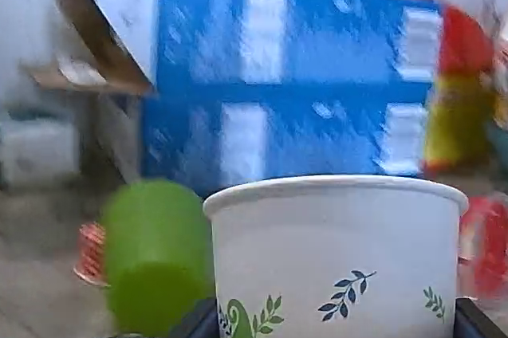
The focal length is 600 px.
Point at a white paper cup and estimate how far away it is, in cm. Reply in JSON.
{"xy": [336, 273], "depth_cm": 11.5}
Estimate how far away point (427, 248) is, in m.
0.122
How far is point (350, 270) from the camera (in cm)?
11.5
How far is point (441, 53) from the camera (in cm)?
66.2
